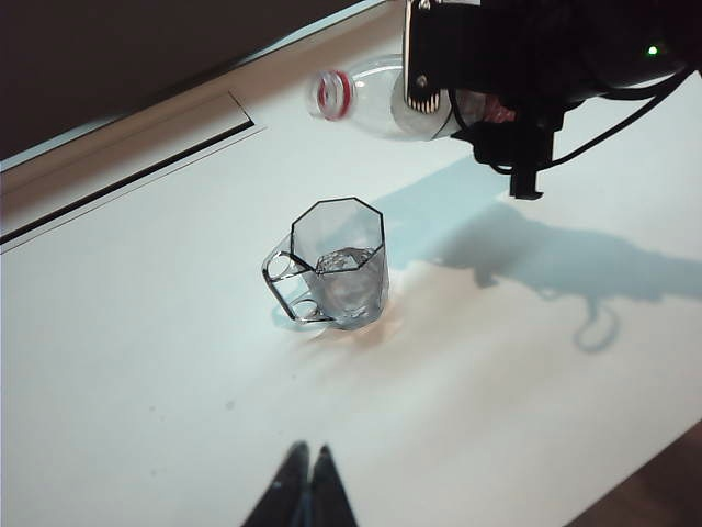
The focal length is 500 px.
**Report the depth value at pixel (432, 463). (in centimetres) Round it.**
39 cm

**I'd like the distance from the camera to pixel (110, 175). (in centimetres) Round it.**
64 cm

**Please tell me the depth of pixel (496, 44) as seen from the camera. (in centimetres) Round it.**
31 cm

**dist pixel (448, 427) to pixel (550, 139)? (in centimetres) Round it.**
23 cm

**What distance separates pixel (675, 235) from the camera? (in centimetres) Round it.**
48 cm

**Does the camera see pixel (448, 427) at a greater distance than pixel (279, 141)? (yes/no)**
no

